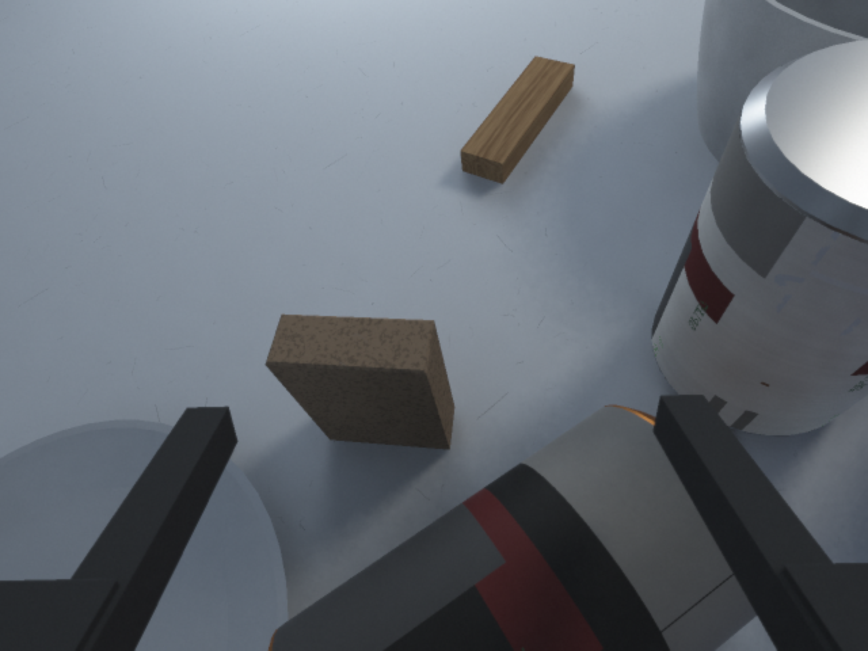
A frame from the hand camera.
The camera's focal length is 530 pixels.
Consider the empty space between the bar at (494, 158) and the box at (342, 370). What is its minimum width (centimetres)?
Roughly 12.9 cm

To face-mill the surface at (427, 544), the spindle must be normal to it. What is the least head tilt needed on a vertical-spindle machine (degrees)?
Roughly 50°

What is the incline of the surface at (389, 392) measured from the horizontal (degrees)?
Roughly 90°

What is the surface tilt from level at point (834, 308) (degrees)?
Roughly 90°

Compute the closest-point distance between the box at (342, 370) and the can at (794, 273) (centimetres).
Roughly 8.3 cm

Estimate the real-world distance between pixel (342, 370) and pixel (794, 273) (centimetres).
Roughly 12.1 cm

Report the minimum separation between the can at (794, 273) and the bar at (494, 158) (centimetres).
Roughly 10.4 cm

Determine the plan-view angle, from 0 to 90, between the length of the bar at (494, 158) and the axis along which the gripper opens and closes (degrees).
Roughly 58°

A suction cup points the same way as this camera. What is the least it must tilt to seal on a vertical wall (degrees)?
Roughly 57°

